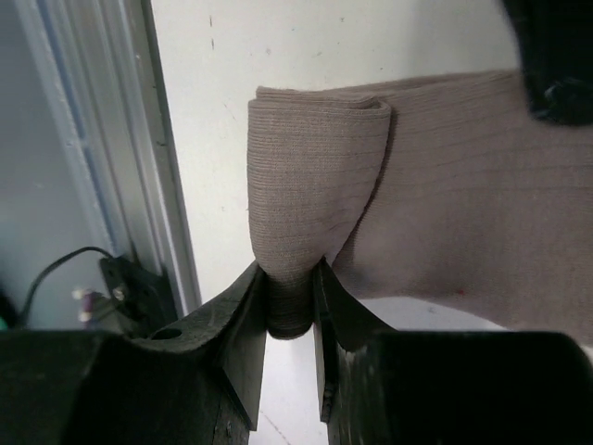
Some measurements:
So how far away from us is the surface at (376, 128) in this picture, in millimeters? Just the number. 109
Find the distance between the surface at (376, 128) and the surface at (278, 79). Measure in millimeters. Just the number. 48
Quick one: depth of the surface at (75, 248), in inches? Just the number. 12
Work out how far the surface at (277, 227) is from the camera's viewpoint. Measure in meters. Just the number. 0.12
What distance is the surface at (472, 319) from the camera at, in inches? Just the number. 5
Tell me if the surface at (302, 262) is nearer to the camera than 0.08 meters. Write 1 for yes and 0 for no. 0
